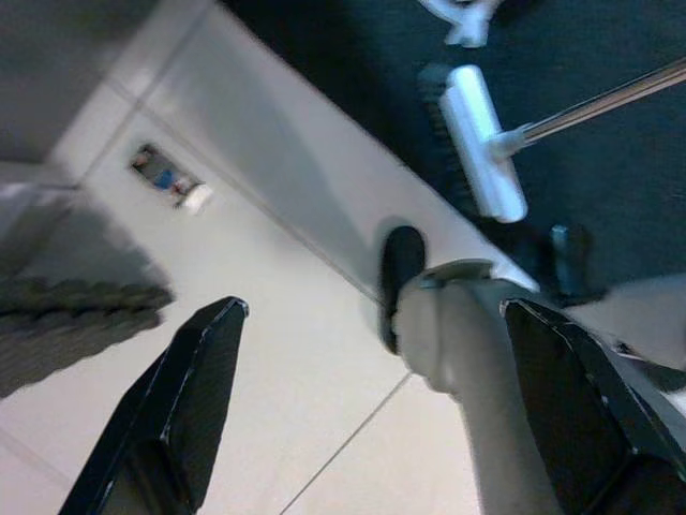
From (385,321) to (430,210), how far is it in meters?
0.19

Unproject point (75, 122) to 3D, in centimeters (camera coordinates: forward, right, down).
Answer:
(62.4, -40.3, -19.6)

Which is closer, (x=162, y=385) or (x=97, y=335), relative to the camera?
(x=162, y=385)

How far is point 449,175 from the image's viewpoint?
66.5 centimetres

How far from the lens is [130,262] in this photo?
686mm

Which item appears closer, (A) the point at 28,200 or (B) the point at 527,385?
(B) the point at 527,385

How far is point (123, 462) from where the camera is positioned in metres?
0.06

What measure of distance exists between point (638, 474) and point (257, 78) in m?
0.68

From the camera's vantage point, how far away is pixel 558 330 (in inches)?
3.43

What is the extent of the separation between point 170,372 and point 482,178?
2.002 ft

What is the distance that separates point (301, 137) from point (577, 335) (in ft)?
2.03

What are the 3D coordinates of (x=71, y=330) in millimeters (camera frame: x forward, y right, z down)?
(482, -316, 83)

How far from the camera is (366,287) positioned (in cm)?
69.1

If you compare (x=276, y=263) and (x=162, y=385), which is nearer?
(x=162, y=385)

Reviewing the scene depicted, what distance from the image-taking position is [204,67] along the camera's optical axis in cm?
64.7

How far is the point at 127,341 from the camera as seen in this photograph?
27.77 inches

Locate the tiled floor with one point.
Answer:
[268, 354]

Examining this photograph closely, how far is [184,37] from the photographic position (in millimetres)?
641
